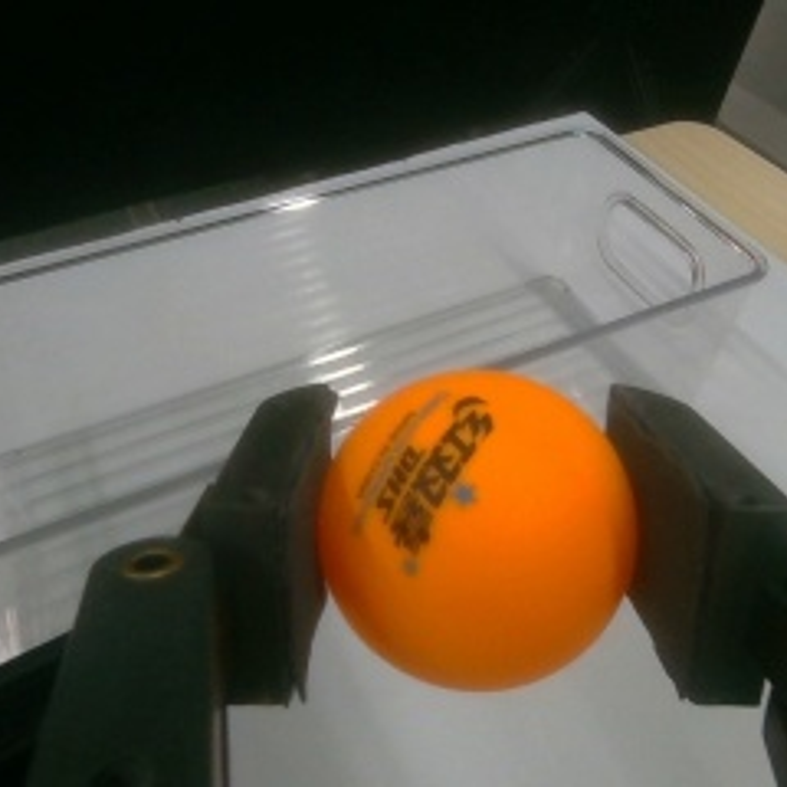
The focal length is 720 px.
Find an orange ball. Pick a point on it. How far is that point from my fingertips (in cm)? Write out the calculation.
Where the fingertips would meet: pixel (461, 434), depth: about 11.2 cm
Orange ball: pixel (477, 503), depth: about 7.4 cm
Forward = object depth - fingertip depth = 7.4 - 11.2 = -3.8 cm
Right of the fingertips: about -0.1 cm
Down from the fingertips: about 0.5 cm
Straight-line distance = sqrt(forward^2 + right^2 + down^2) = sqrt((-3.8)^2 + (-0.1)^2 + 0.5^2) = 3.8 cm
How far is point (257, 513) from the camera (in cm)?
7.1
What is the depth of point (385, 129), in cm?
132.2
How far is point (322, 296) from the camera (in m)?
0.274
